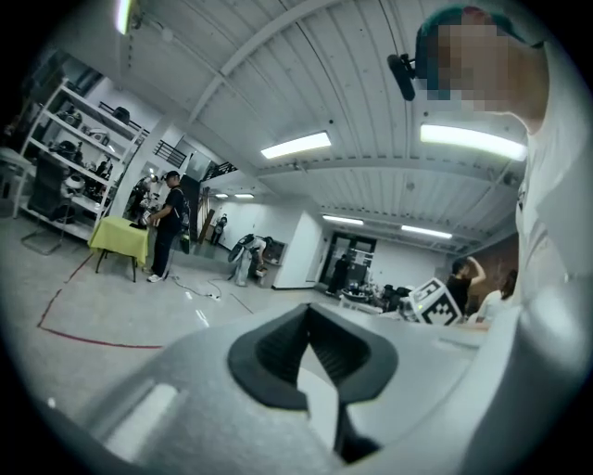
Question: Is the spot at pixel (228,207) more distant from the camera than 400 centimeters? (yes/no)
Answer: Yes

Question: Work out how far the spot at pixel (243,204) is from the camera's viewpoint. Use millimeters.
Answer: I'd estimate 4719 millimeters.

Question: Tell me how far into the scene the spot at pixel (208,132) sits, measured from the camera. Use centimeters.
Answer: 201.8 centimeters from the camera.

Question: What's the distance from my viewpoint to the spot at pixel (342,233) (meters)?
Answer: Somewhere near 4.845 meters.

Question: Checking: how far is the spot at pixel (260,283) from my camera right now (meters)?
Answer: The depth is 3.097 meters.

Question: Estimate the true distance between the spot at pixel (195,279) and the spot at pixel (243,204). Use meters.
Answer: 3.314 meters

